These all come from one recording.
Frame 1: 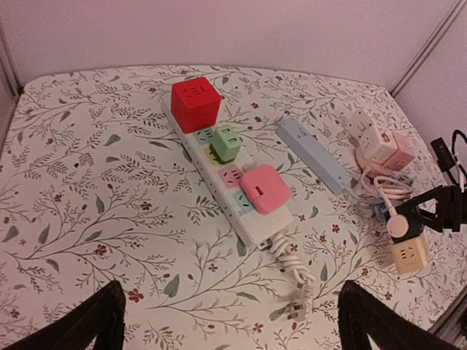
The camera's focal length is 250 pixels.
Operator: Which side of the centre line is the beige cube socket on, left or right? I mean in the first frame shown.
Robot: Right
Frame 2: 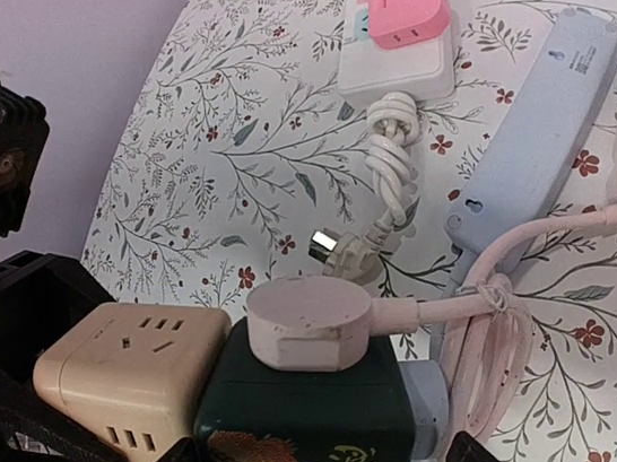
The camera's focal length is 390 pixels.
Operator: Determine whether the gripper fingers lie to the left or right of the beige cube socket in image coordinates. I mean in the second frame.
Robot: Right
